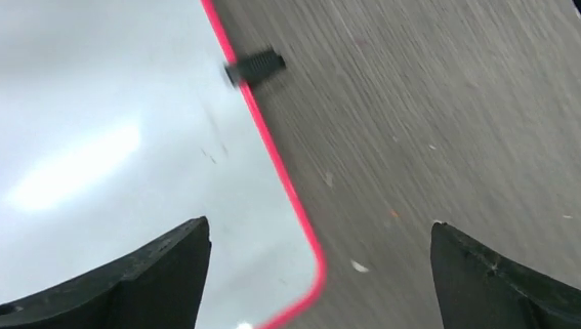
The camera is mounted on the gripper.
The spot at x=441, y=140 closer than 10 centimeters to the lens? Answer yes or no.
No.
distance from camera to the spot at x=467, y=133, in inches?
10.5 inches.
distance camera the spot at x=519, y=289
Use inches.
3.3 inches.
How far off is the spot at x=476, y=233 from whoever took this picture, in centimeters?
27.6 centimeters.
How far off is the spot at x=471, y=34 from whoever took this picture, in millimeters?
256 millimeters.
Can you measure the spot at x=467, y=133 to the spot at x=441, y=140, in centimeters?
1.7 centimeters.
